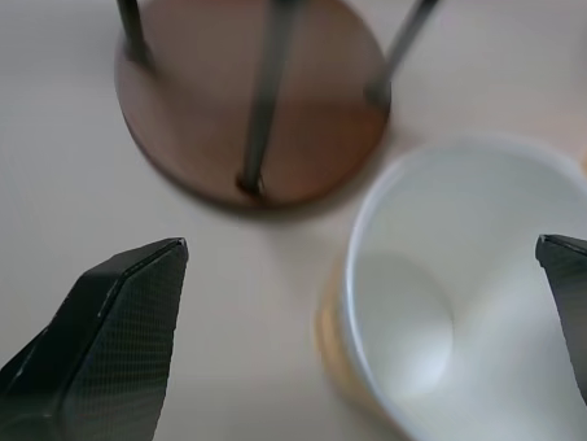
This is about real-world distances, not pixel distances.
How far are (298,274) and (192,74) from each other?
0.284 ft

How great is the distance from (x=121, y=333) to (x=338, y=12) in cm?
18.5

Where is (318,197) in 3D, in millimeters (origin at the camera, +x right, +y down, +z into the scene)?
(10, -9, 197)

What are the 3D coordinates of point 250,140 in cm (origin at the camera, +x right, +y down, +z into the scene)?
(-1.4, -2.6, 16.5)

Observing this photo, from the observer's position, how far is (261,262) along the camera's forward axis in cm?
19.0

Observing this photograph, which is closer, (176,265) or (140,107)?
(176,265)

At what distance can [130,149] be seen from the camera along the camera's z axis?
0.193 metres

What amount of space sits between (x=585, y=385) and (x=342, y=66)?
6.29 inches

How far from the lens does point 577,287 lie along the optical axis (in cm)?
8.7

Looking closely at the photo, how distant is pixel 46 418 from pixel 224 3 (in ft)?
0.614

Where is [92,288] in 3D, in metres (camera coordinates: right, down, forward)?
(-0.028, 0.010, 0.073)

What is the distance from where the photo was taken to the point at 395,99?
0.721 feet

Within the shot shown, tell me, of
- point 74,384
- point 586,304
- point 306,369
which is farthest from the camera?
point 306,369

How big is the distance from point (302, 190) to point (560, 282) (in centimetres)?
11.3

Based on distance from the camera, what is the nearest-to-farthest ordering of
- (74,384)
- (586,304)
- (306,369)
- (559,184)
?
(74,384), (586,304), (559,184), (306,369)

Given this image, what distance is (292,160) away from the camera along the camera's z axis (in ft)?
0.642

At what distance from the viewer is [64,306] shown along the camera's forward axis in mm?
71

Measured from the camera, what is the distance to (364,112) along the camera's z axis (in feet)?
0.681

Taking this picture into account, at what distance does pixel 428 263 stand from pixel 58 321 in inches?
5.72

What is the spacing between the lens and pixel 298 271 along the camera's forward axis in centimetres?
19.1

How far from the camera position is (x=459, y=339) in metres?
0.186

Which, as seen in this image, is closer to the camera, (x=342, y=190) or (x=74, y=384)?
(x=74, y=384)
